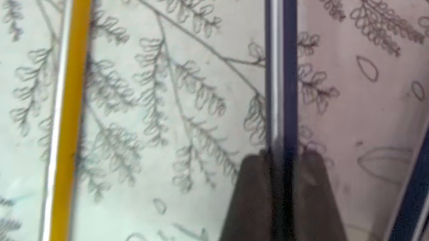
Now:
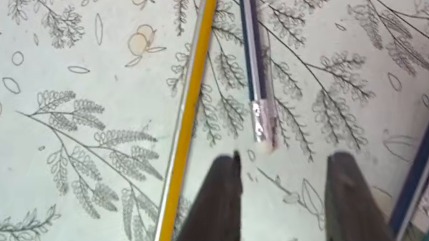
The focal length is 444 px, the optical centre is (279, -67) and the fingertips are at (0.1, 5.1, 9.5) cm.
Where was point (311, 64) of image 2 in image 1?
[233, 58]
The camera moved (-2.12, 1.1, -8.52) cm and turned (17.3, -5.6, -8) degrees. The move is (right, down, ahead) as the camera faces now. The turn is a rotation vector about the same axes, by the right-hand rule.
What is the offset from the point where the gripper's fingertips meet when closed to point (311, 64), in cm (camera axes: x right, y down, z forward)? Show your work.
In image 1: (233, 58)
Lens distortion: small
Without the rotation = (233, 58) rotated by (-17.3, 5.6, 8) degrees = (244, 213)
Disparity in y = 213 - 64 = 149 px
Pixels from centre = 213 - (-67) = 280 px
Depth = (focal length * move down - pixels from centre * move ahead) / disparity = (444 * 1.1 - 280 * (-8.52)) / 149 = (488.4 - (-2385.6)) / 149 = 2874 / 149 = 19.3 cm
Right of the camera ≈ 1.4 cm
Down from the camera ≈ 5.3 cm
Offset = (right, down, depth) - fingertips = (1.4, 5.3, 19.3) - (0.1, 5.1, 9.5) = (1.3, 0.2, 9.8) cm
Between the fingers? no
